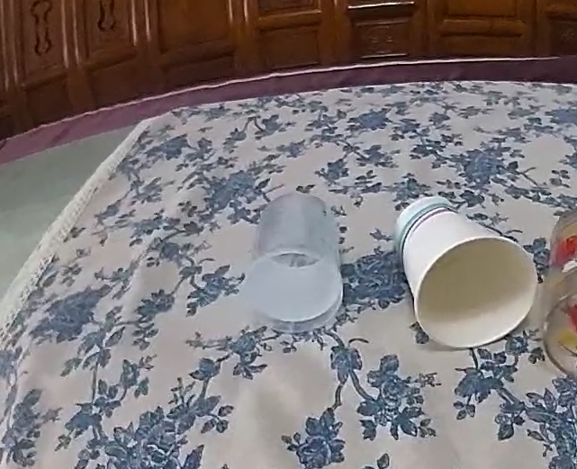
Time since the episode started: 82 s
Operator: Give me the range from the camera to the white paper cup at x=468, y=286. A rough figure will do.
Robot: 28 cm
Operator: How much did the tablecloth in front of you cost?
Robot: I can't tell what the tablecloth cost from a photo.
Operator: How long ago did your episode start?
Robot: My episode started 82 seconds ago.
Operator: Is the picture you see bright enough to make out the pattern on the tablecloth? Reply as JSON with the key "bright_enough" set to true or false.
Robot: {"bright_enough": true}
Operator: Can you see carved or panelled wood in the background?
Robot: Yes, there is dark brown panelled wood in the background.
